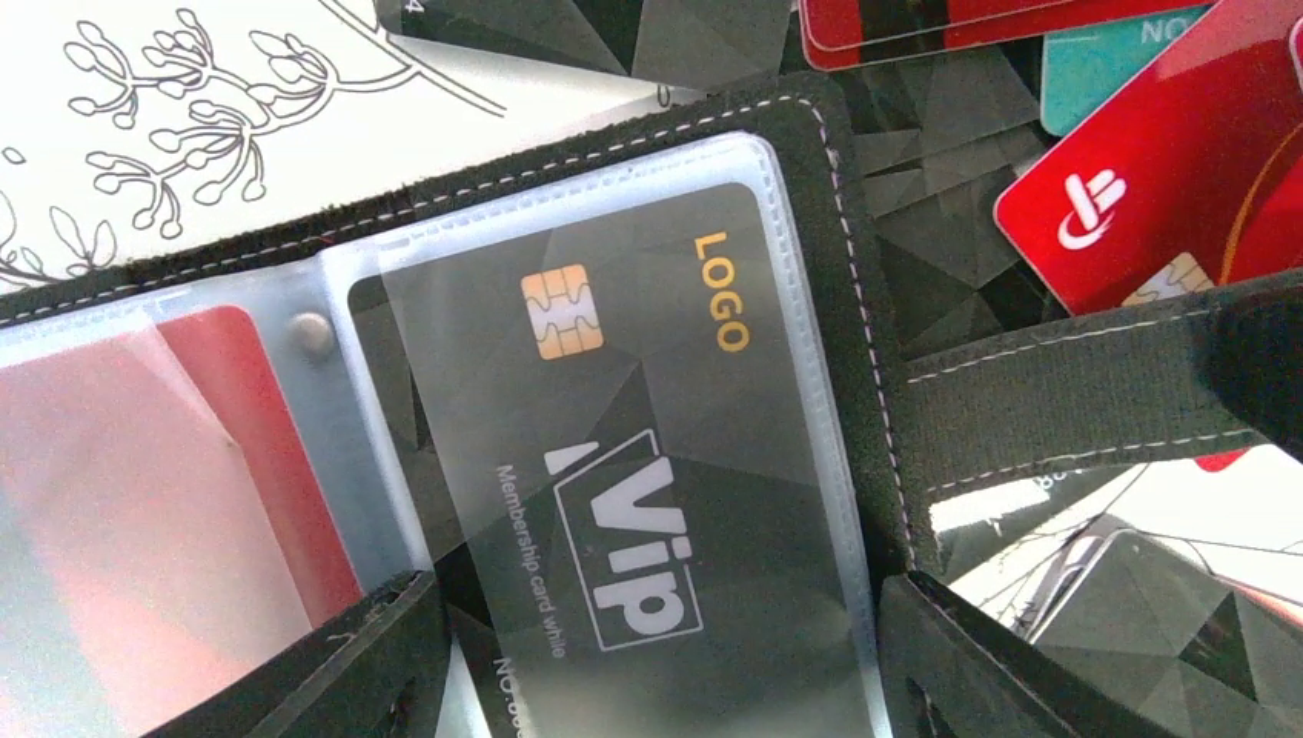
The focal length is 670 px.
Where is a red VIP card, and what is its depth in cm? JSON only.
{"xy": [1170, 180], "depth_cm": 8.8}
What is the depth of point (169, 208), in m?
0.095
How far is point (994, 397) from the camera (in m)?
0.096
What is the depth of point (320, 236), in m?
0.092
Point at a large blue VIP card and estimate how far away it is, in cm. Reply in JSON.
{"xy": [1097, 54], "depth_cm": 8.6}
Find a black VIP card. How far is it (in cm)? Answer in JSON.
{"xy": [609, 431], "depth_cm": 8.7}
